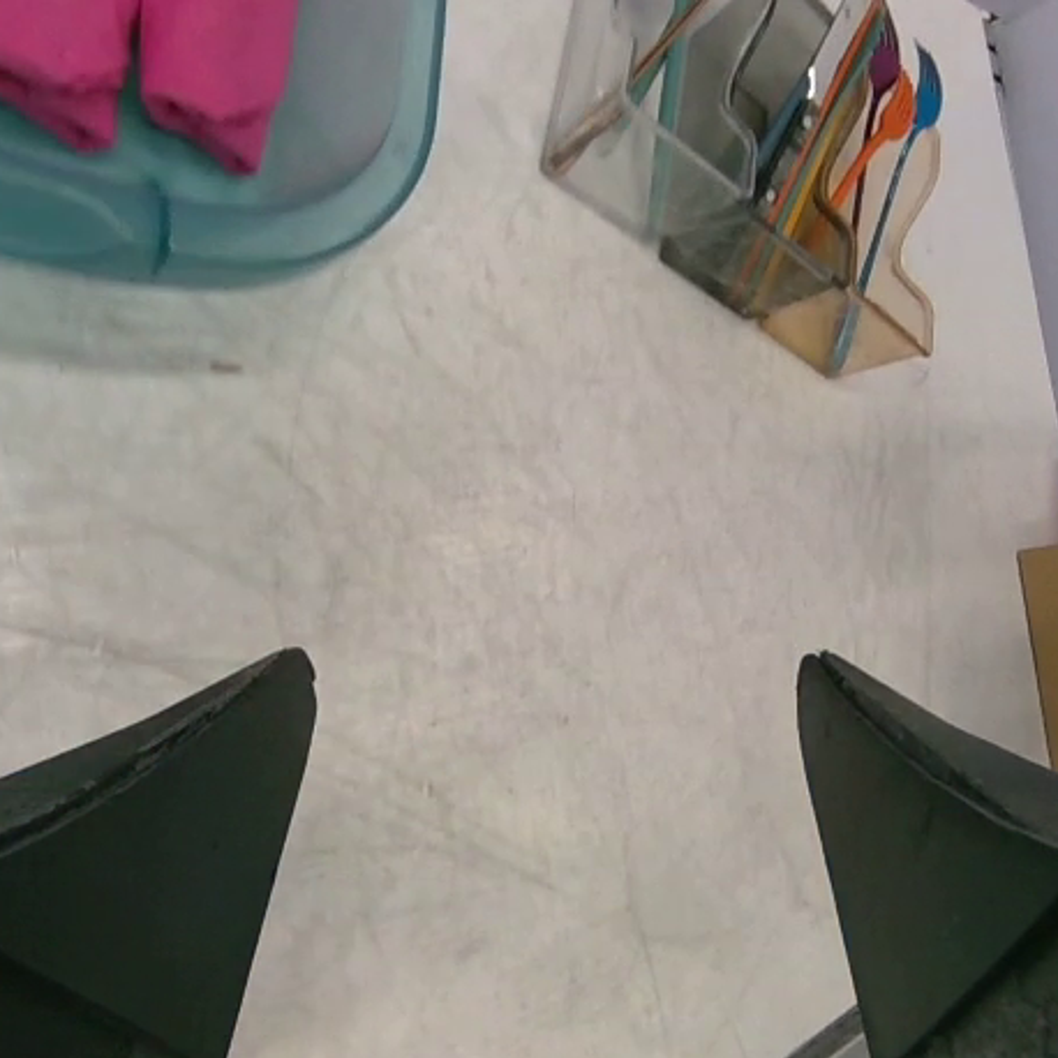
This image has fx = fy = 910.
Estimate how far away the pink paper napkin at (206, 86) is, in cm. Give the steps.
Actual size ≈ 4.5 cm
Endpoints: (144, 86), (285, 86)
Size in pixels = 285 − 144 = 141 px
Depth = focal length × actual size ÷ size in pixels = 910 × 4.5 ÷ 141 = 29.0 cm
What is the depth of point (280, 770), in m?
0.132
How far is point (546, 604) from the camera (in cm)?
39.4
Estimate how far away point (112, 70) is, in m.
0.268
